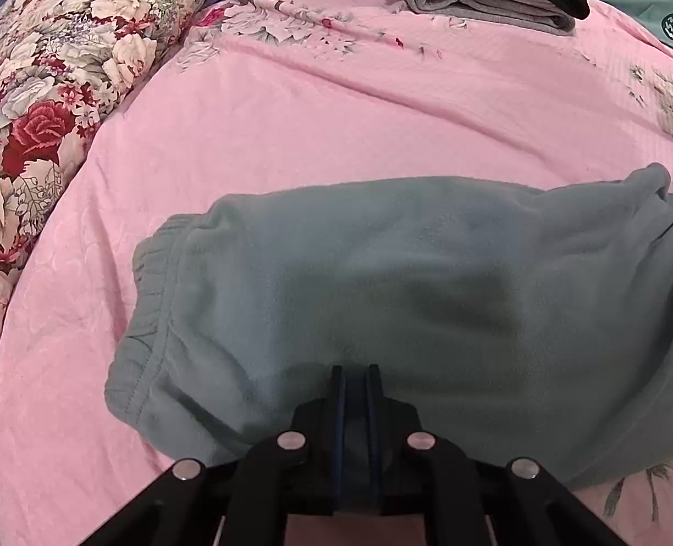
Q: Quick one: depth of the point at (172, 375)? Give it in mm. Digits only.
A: 112
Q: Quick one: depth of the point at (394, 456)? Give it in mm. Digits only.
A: 72
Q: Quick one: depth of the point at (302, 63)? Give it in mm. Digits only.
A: 264
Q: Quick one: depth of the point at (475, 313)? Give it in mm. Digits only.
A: 132
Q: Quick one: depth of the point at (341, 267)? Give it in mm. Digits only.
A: 142
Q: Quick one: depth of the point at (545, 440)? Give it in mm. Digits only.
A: 103
